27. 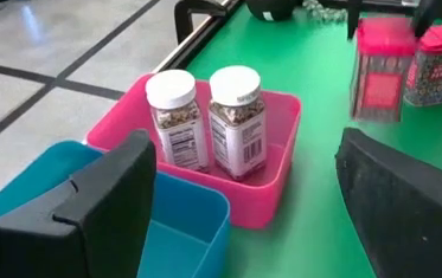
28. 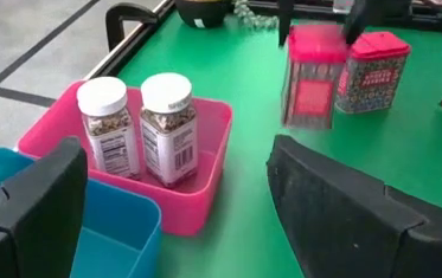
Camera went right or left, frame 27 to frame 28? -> right
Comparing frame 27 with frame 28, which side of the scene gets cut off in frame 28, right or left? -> left
